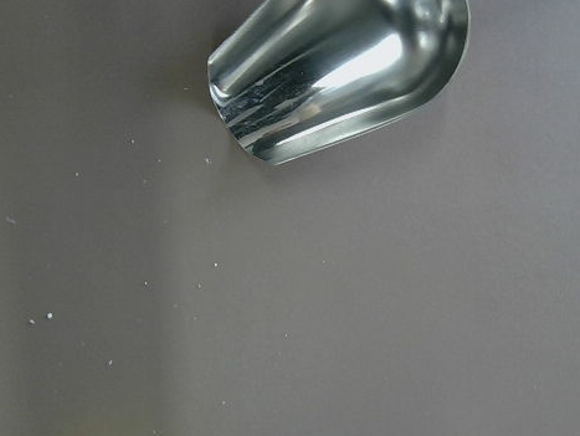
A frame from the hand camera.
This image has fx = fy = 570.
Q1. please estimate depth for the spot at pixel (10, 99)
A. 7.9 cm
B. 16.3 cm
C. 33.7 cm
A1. C

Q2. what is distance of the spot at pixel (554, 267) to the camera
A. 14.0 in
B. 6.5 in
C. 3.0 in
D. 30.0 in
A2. A

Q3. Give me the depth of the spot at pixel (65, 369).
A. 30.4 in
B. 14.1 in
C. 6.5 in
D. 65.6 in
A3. B

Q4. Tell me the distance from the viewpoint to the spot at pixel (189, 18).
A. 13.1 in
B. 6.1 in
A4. A

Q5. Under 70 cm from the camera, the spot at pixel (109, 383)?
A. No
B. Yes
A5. B

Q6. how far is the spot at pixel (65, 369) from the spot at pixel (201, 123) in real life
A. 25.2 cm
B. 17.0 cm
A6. B

